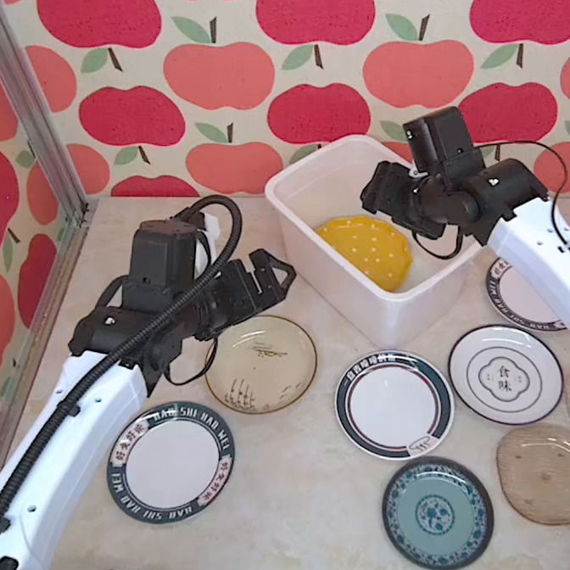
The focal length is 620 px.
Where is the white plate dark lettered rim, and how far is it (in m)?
(170, 463), 0.892 m
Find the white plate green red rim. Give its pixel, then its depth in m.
(392, 405), 0.954 m
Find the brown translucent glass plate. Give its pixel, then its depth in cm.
(546, 475), 89.0 cm
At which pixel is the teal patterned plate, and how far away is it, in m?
(438, 514), 0.853 m
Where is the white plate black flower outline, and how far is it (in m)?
(509, 375), 0.986 m
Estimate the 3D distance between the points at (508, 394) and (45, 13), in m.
0.935
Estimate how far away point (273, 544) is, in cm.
83.0
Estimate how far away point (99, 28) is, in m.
0.992
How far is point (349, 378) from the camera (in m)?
0.972
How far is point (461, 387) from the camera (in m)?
0.960
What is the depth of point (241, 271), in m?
0.692
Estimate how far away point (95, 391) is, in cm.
50.5
